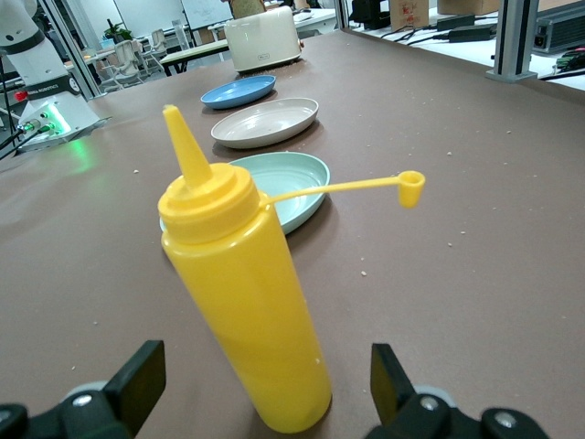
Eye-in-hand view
Prompt: The yellow conical squeeze bottle at (224, 242) or the plate at (265, 123): which one is nearer the camera? Answer in a sentence.
Response: The nearer to the camera, of the yellow conical squeeze bottle at (224, 242) and the plate at (265, 123), is the yellow conical squeeze bottle.

Prompt: how wide the yellow conical squeeze bottle at (224, 242) is? Give it in cm. Answer in a sentence.
Response: The estimated width of the yellow conical squeeze bottle at (224, 242) is 4.3 cm.

